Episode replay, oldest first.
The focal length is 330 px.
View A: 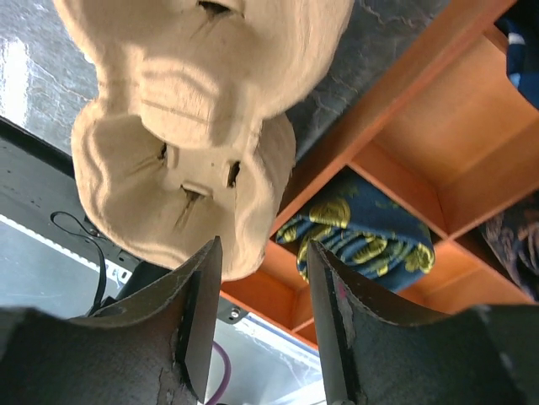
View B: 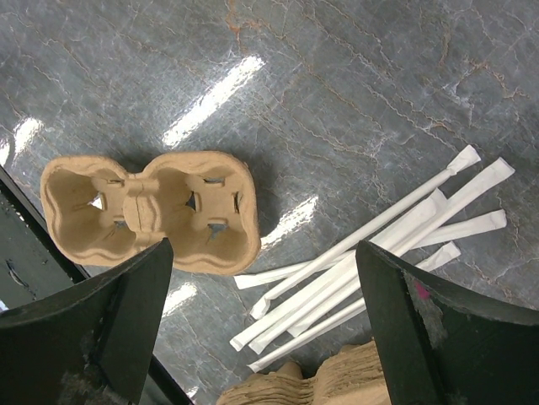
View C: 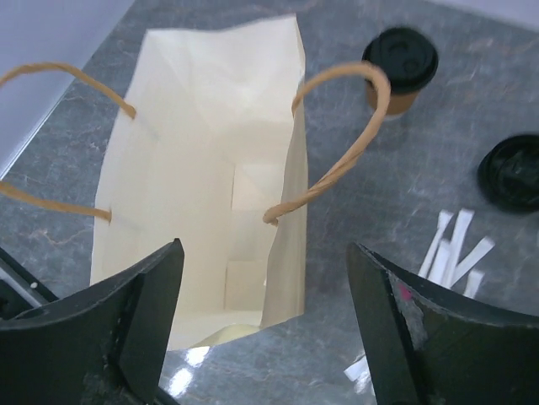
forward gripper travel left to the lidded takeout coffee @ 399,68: 286 mm
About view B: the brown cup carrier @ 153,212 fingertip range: 164 mm
